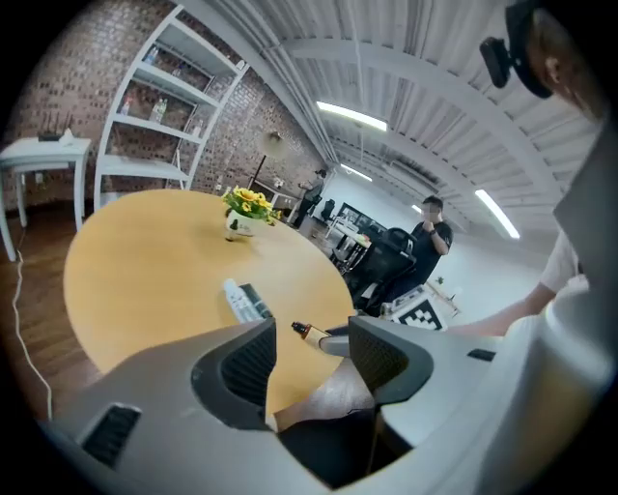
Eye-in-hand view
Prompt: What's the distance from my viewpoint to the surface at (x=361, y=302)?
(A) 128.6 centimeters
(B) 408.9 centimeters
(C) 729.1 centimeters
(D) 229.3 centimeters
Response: (A) 128.6 centimeters

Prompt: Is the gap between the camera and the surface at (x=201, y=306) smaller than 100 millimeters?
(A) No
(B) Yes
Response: (A) No

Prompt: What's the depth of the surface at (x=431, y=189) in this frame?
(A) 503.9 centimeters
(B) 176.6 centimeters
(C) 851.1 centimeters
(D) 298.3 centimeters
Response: (D) 298.3 centimeters

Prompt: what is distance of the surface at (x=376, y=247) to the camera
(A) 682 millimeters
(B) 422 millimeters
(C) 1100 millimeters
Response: (C) 1100 millimeters

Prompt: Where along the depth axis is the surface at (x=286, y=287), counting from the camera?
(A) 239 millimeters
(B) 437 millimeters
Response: (B) 437 millimeters

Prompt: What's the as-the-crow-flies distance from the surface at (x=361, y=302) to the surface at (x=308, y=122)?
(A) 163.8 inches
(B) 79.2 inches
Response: (A) 163.8 inches

